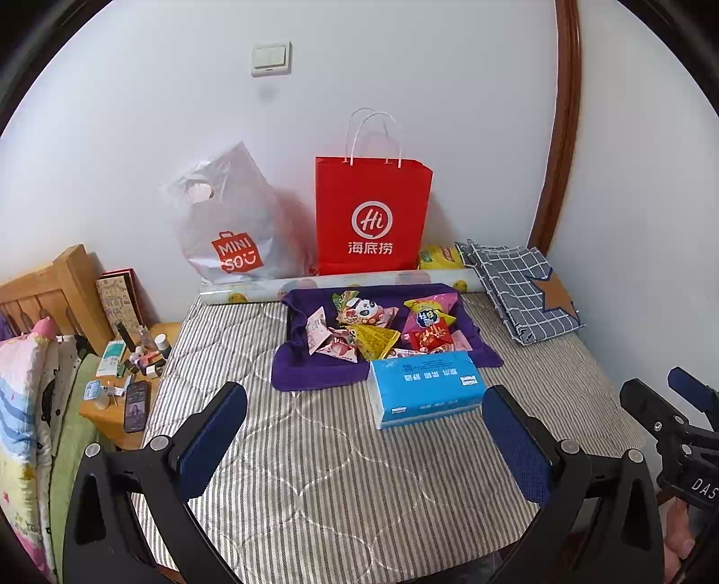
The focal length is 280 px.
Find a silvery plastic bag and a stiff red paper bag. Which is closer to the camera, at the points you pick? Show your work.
Silvery plastic bag: at (233, 232), depth ~ 46.9 cm
Stiff red paper bag: at (370, 201), depth ~ 52.3 cm
Comparison: 46.9 < 52.3
Closer: silvery plastic bag
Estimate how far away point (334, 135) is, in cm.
53.3
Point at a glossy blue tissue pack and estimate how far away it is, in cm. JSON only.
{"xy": [418, 388], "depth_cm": 34.7}
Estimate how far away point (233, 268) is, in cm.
52.0
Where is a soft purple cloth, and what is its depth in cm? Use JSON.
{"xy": [298, 369], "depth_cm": 38.5}
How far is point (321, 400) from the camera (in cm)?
38.9
